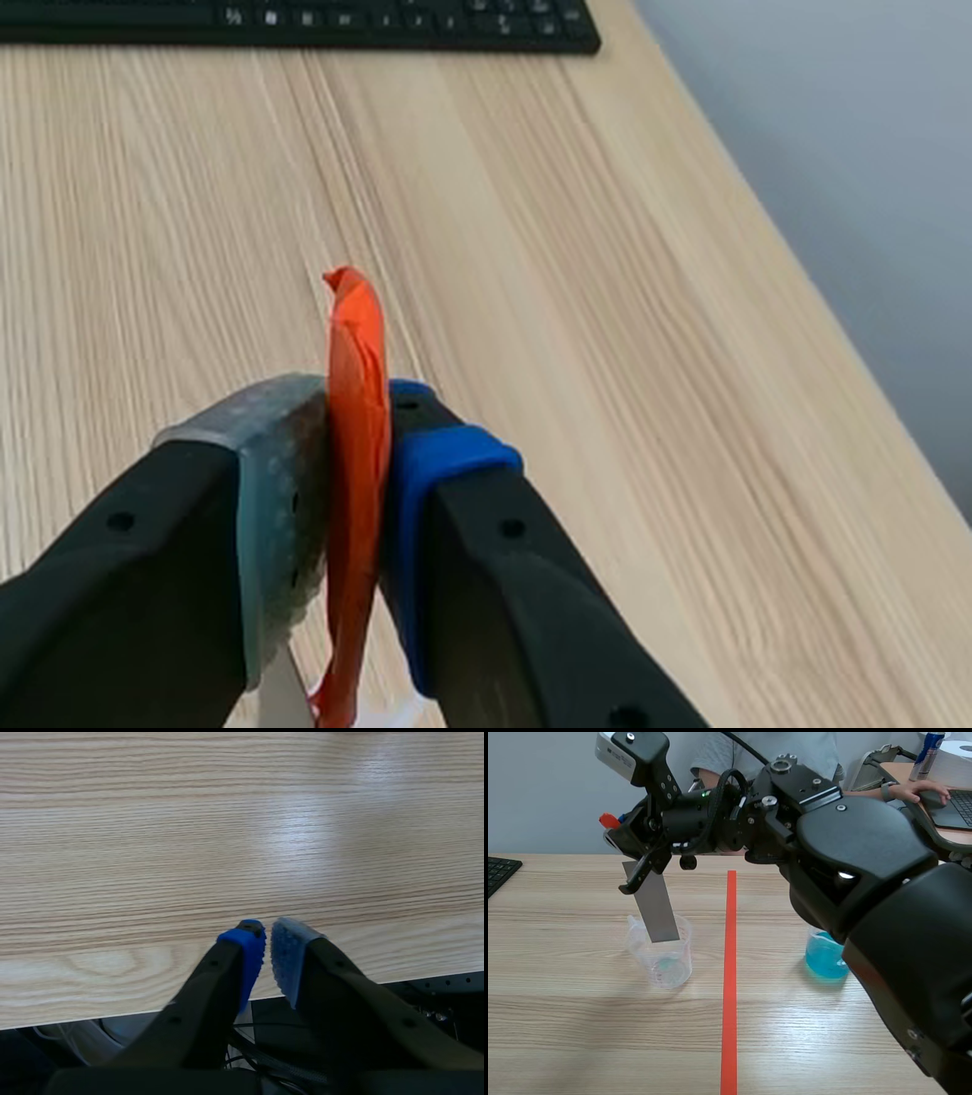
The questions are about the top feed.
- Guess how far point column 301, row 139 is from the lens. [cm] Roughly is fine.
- 47 cm
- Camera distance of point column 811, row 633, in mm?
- 377 mm
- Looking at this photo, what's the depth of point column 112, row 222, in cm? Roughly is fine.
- 41 cm
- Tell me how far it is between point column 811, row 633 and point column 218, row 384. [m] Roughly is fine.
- 0.25 m
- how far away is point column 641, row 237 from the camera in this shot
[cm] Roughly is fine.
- 49 cm
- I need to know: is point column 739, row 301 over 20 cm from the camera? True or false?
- true
